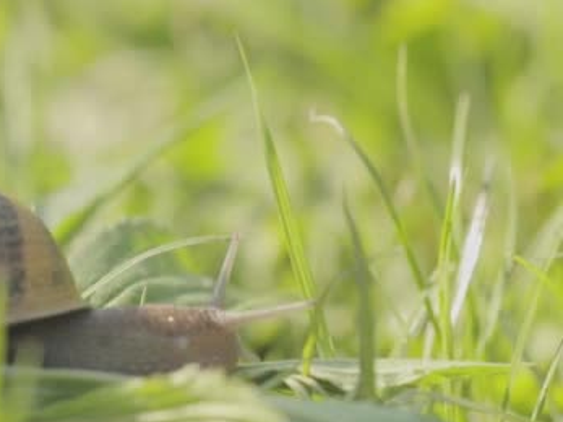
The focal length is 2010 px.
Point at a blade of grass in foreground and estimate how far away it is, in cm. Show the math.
Position in the image: (289, 221)
Endpoints: (237, 43), (328, 354)
Apparent size = sqrt((328 - 237)**2 + (354 - 43)**2) = 324 px
Physical size ~ 3.8 cm
Depth = focal length * physical size / apparent size = 2010 * 3.8 / 324 = 23.6 cm
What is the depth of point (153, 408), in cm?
19.7
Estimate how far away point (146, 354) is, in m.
0.24
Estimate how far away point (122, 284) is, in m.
0.26
